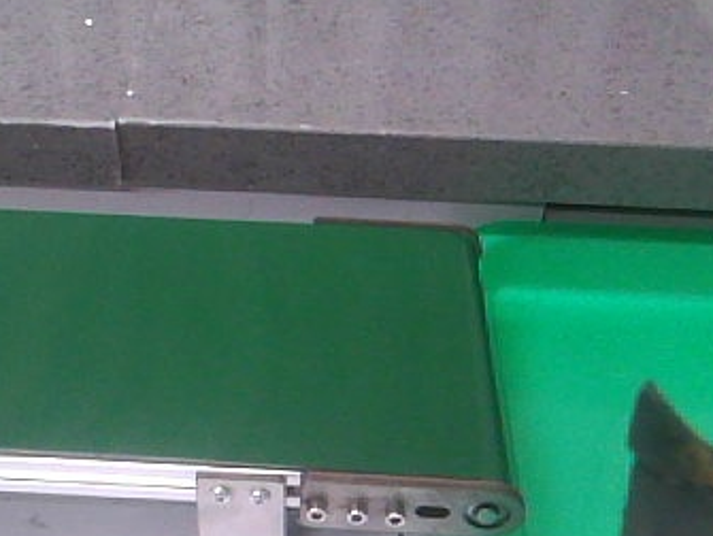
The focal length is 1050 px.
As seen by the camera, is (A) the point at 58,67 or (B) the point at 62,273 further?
(A) the point at 58,67

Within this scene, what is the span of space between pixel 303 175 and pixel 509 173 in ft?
0.343

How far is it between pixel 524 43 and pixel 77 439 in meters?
0.350

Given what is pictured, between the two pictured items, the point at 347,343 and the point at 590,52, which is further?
the point at 590,52

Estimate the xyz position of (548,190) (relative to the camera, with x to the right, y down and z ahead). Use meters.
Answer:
(0.097, -0.040, 0.545)

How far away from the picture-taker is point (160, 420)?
40.3cm

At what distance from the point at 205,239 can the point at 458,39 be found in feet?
0.694

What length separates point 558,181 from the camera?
54.1 centimetres

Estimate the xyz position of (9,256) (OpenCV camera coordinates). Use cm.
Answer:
(-15.8, -0.5, 46.8)

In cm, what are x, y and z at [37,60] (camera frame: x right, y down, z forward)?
(-17.6, -11.4, 56.2)

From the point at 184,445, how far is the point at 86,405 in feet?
0.146

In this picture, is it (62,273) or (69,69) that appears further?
(69,69)

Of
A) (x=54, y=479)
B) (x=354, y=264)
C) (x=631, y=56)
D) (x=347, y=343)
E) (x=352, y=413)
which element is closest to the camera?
(x=54, y=479)

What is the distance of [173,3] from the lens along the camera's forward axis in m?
0.624

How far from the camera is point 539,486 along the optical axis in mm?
482

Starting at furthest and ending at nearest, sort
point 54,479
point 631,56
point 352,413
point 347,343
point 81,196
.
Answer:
point 631,56, point 81,196, point 347,343, point 352,413, point 54,479

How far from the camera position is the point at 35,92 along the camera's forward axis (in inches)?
21.05

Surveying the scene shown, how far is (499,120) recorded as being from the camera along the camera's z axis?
538mm

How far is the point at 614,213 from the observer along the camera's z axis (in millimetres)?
571

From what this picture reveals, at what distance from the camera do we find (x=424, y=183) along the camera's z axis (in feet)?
1.781

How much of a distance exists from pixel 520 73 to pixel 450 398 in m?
0.226

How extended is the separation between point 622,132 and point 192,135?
21.4cm

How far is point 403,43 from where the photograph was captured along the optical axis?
599mm
